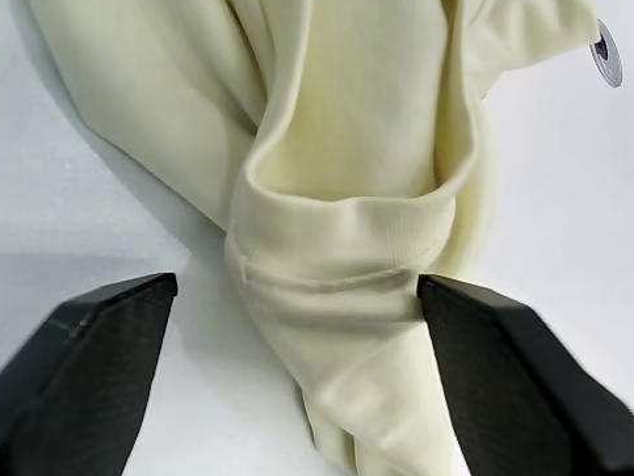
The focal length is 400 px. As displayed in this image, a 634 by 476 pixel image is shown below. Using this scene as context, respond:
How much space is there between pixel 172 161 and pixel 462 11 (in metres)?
0.090

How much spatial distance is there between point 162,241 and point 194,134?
32 mm

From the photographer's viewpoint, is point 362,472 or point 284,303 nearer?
point 284,303

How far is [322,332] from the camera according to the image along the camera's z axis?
10.1 cm

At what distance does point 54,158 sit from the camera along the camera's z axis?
107mm

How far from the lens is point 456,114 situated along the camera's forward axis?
10.5cm

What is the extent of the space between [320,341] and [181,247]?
0.167 feet

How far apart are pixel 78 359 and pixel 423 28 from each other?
0.101 meters

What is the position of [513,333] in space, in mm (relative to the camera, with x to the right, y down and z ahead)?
(32, 16, 65)

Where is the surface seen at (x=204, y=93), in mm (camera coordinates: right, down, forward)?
(-31, -40, 112)

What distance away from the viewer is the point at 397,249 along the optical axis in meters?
0.094

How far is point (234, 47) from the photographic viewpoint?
10.8 centimetres

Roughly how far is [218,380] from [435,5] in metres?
0.116

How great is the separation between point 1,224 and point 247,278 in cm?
6.4

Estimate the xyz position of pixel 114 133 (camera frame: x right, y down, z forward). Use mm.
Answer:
(-57, -29, 111)

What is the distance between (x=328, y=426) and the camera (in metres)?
0.127

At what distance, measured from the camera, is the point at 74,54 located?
0.343 feet

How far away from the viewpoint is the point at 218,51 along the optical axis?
0.356ft

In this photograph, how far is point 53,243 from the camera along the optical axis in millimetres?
102
